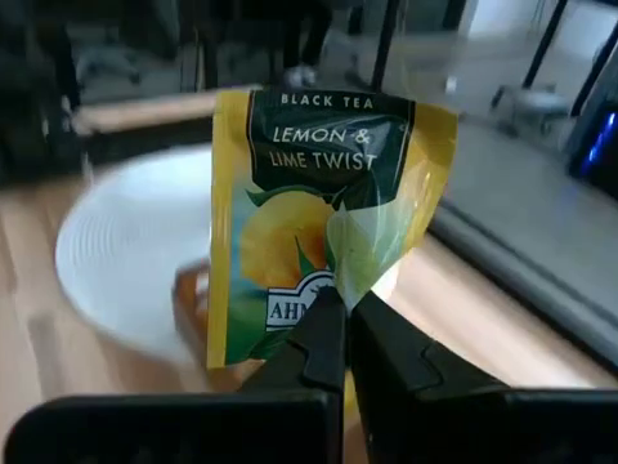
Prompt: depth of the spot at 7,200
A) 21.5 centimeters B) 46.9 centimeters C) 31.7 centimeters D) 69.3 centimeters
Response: B)

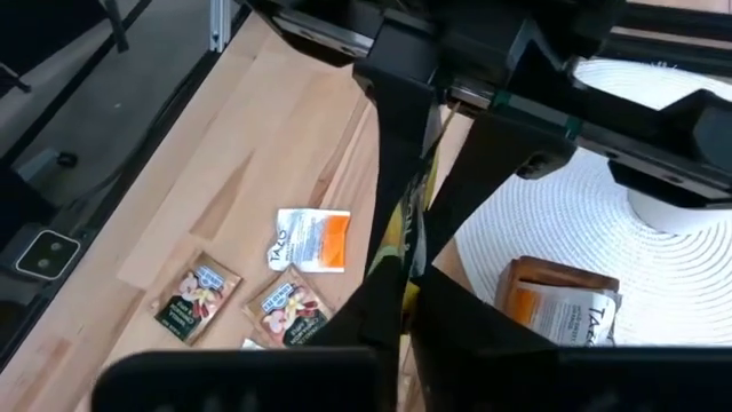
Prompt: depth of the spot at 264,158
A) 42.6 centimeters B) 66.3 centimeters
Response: A)

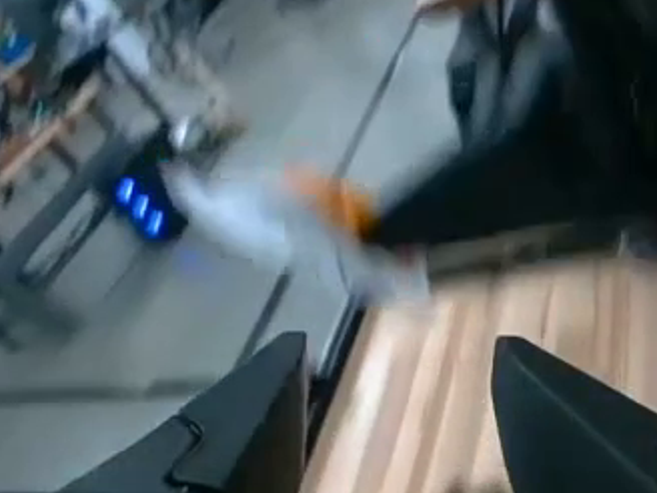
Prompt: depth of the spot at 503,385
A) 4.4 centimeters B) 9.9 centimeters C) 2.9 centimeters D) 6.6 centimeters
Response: B)

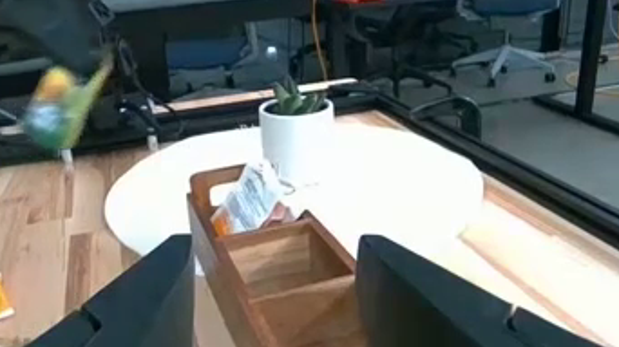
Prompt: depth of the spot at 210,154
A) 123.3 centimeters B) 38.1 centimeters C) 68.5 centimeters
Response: C)

